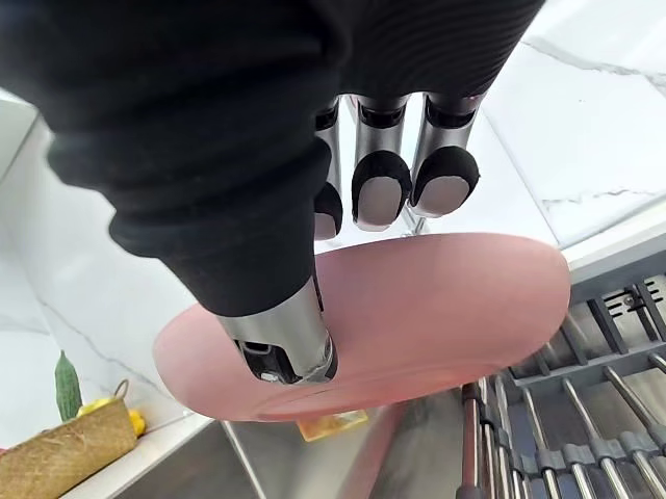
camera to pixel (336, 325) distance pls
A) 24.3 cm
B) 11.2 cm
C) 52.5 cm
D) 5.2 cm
B
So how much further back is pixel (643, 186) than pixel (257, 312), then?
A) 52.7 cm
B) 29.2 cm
B
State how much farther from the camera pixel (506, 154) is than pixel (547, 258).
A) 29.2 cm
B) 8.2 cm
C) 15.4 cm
A
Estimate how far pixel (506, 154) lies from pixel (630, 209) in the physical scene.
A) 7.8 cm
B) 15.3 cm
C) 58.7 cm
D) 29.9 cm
B
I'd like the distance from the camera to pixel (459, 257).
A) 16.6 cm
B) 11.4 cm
B
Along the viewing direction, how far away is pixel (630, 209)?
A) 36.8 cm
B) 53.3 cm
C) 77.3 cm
A
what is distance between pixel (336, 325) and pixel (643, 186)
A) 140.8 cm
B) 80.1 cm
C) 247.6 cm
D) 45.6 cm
D
